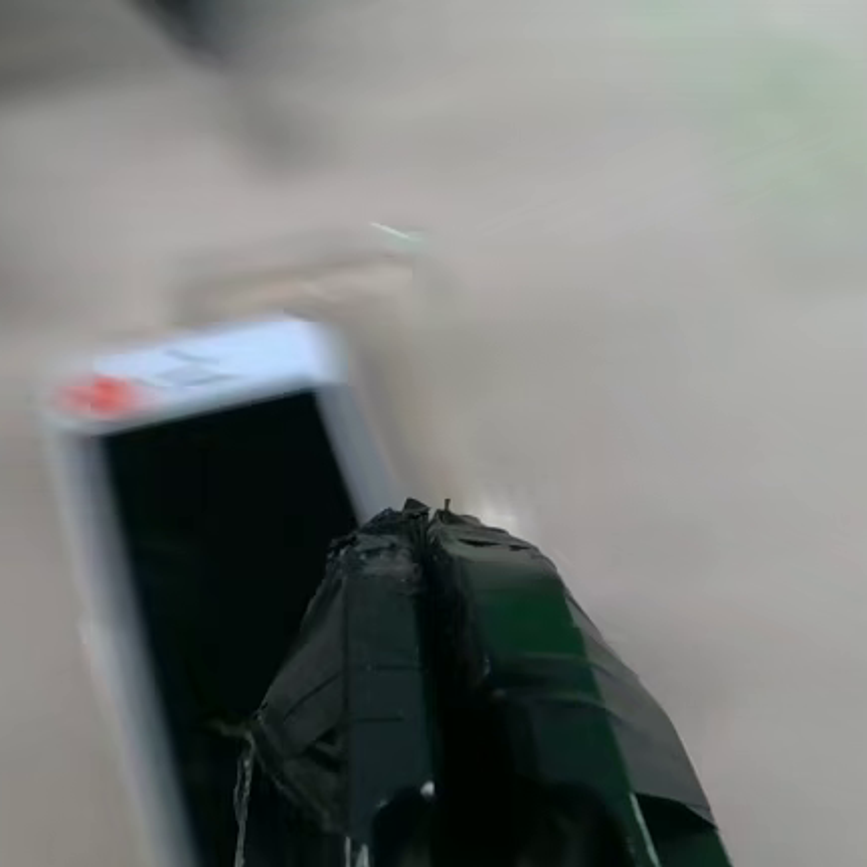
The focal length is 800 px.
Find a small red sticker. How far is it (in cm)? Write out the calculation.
Pixel: (103, 397)
Opposite edges: (61, 396), (137, 396)
Apparent span = 137 - 61 = 76 px
True span ~ 1.5 cm
Depth = focal length * true span / apparent span = 800 * 1.5 / 76 = 15.8 cm
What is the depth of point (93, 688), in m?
0.133
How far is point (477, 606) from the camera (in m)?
0.068
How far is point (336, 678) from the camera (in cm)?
6.2
